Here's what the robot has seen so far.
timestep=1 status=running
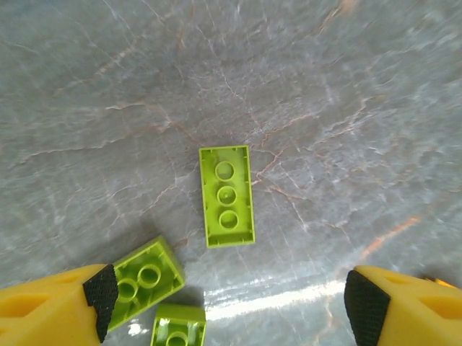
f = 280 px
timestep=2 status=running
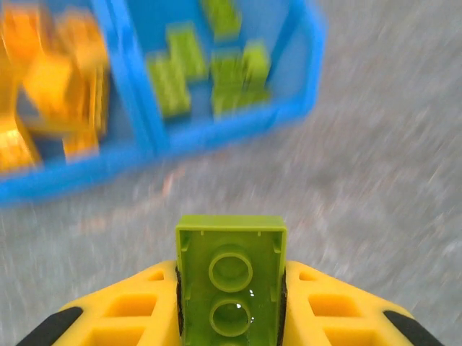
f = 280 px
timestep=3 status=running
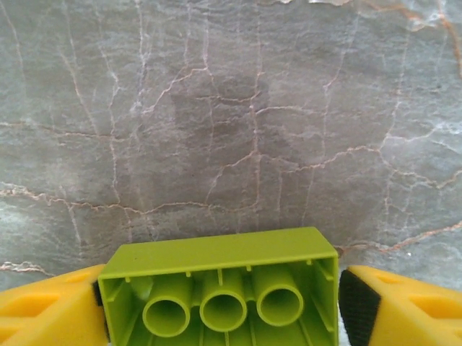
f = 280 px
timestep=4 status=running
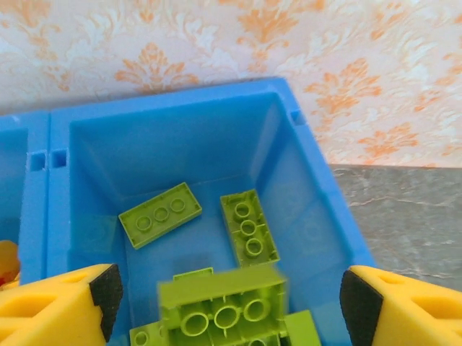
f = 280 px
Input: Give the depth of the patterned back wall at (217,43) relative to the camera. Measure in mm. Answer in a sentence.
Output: From the look of it, the patterned back wall at (217,43) is 184 mm from the camera.
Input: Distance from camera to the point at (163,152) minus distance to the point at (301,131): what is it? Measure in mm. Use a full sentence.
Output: The distance from the camera to the point at (163,152) minus the distance to the point at (301,131) comes out to 33 mm.
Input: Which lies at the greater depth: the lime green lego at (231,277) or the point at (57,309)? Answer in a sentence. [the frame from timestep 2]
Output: Between the point at (57,309) and the lime green lego at (231,277), the one that lies farther from the camera is the point at (57,309).
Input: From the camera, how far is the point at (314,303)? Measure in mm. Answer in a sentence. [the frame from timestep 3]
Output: In camera coordinates, the point at (314,303) has a depth of 87 mm.
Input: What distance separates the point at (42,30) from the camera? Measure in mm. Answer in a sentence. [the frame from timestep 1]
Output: The photo places the point at (42,30) at a depth of 179 mm.
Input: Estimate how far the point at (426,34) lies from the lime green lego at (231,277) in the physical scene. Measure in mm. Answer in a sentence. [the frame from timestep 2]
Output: In the real scene, the lime green lego at (231,277) and the point at (426,34) are separated by 463 mm, point to point.
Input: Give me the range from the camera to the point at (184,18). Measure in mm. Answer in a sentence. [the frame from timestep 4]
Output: The camera is separated from the point at (184,18) by 169 mm.
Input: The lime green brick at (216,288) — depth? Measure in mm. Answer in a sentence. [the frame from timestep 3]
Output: From where the picture was taken, the lime green brick at (216,288) is about 78 mm away.
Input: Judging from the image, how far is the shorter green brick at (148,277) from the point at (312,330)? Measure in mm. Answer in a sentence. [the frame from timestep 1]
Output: As the crow flies, the shorter green brick at (148,277) to the point at (312,330) is 126 mm.
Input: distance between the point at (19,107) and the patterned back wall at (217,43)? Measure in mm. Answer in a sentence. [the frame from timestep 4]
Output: A straight line from the point at (19,107) to the patterned back wall at (217,43) would be 176 mm long.
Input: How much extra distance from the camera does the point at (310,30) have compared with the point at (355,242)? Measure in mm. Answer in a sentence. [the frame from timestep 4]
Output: The depth of the point at (310,30) exceeds that of the point at (355,242) by 32 mm.
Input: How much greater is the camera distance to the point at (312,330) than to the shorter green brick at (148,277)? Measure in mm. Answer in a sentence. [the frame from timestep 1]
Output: The front-to-back separation from the shorter green brick at (148,277) back to the point at (312,330) is 32 mm.
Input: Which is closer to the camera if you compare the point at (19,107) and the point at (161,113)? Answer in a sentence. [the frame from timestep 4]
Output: Measured from the camera, the closer of the point at (19,107) and the point at (161,113) is the point at (161,113).
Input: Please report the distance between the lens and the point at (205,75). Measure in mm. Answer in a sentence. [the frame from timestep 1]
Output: Relative to the camera, the point at (205,75) sits at a depth of 191 mm.
